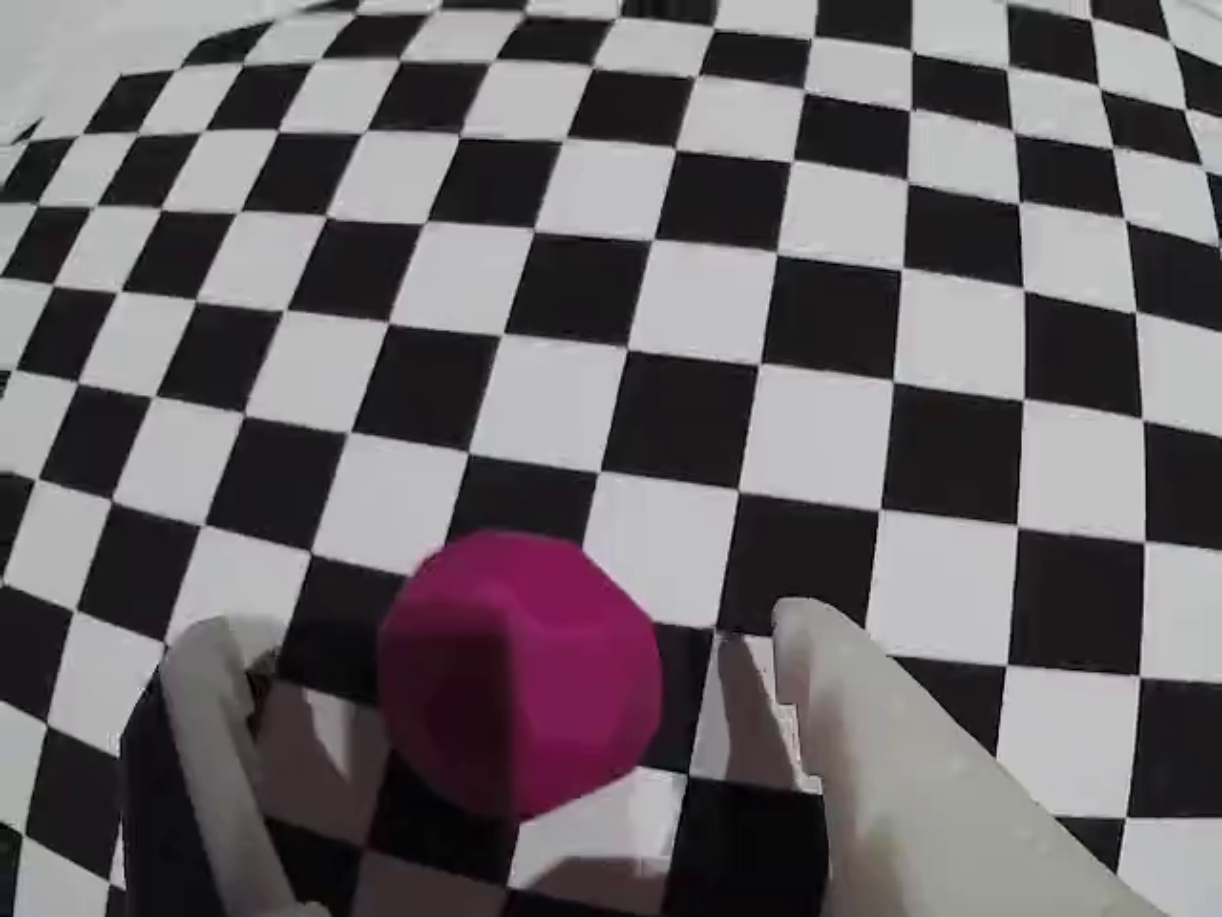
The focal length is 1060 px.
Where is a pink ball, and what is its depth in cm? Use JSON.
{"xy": [520, 669], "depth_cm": 10.6}
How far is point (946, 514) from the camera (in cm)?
14.3
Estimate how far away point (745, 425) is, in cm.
15.1
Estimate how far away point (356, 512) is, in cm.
14.9
